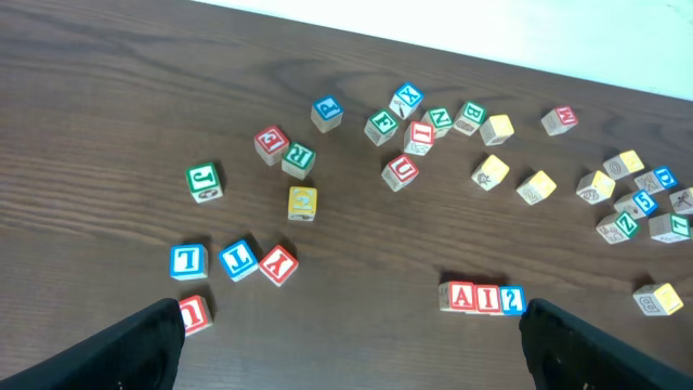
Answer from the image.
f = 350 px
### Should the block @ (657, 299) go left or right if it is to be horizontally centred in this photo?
left

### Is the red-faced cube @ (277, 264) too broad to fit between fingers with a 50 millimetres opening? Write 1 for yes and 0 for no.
0

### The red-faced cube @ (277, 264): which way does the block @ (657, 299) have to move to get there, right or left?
left

